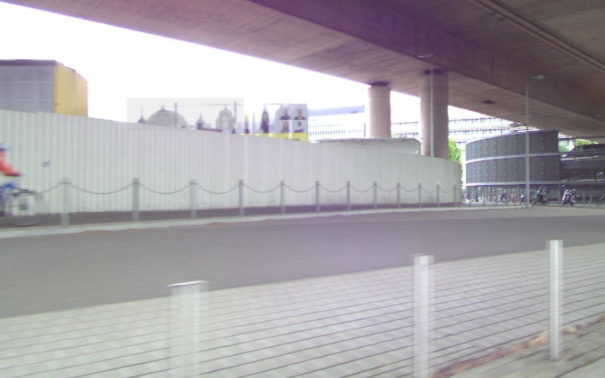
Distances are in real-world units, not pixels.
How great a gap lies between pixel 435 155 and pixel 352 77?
11.6m

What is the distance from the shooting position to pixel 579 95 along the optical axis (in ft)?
169

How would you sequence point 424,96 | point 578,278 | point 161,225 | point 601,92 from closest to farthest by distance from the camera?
point 578,278 < point 161,225 < point 424,96 < point 601,92

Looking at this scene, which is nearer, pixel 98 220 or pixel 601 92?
pixel 98 220

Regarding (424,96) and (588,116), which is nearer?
(424,96)

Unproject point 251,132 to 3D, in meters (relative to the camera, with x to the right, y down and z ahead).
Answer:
(-2.21, -2.40, 23.01)

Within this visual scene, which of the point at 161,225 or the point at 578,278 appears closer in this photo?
the point at 578,278

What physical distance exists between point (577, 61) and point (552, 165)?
983 cm

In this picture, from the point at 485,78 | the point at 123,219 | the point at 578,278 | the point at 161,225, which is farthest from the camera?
the point at 485,78

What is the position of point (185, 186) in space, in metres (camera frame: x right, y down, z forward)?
(-3.66, -0.07, 16.46)

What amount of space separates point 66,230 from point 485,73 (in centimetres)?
3541

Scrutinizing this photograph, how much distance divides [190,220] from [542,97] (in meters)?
42.1

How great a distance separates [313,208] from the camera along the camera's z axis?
1797cm

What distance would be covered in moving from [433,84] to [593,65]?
76.9ft

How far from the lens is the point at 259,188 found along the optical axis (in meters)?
19.1

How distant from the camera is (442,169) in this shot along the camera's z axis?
30.2 m

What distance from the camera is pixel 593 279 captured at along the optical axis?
25.1 feet

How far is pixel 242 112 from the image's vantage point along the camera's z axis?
23012mm

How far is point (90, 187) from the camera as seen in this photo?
1426 centimetres

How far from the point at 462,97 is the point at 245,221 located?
36899mm

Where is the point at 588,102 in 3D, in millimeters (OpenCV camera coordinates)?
(29048, -8402, 53221)

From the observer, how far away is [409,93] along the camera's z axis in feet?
144

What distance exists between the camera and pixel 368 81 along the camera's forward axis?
40039 millimetres
